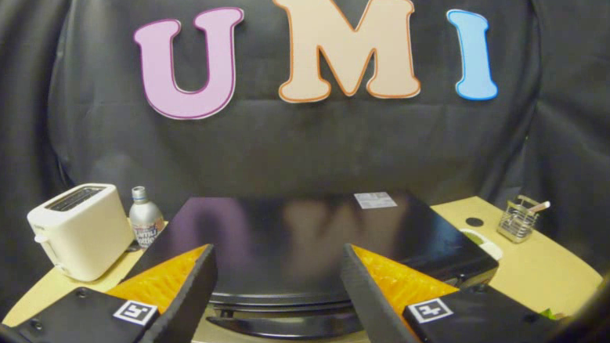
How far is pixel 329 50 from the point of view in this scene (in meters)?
0.518

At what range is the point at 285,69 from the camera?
53.0 centimetres

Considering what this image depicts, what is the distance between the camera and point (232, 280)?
0.612 ft

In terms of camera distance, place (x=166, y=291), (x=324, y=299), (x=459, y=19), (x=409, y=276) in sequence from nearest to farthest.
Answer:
(x=166, y=291)
(x=409, y=276)
(x=324, y=299)
(x=459, y=19)

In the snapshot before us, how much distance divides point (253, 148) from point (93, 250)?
1.446ft

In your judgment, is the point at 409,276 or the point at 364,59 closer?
the point at 409,276

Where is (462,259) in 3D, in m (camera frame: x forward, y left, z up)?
(0.193, -0.147, -0.097)

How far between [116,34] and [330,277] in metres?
0.773

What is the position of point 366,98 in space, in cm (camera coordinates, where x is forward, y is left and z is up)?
(57.0, -14.8, 19.4)

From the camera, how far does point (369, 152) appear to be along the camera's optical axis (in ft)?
2.035

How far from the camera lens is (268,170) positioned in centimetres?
61.5

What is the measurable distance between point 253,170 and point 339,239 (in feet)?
1.329

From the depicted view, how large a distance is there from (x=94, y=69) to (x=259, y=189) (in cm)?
60.8

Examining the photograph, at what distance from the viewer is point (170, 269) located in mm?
106

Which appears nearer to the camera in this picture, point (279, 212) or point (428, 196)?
point (279, 212)

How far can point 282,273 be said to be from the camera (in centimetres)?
20.0

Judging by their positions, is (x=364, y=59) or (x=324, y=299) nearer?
(x=324, y=299)

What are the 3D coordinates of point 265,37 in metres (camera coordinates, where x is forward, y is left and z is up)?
(0.498, 0.086, 0.344)

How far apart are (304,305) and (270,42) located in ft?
1.847

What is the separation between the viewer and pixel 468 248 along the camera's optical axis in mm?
206

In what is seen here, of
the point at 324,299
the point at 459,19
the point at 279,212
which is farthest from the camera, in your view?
the point at 459,19

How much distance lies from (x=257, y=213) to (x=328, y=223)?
86 millimetres

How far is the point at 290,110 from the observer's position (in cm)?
56.7
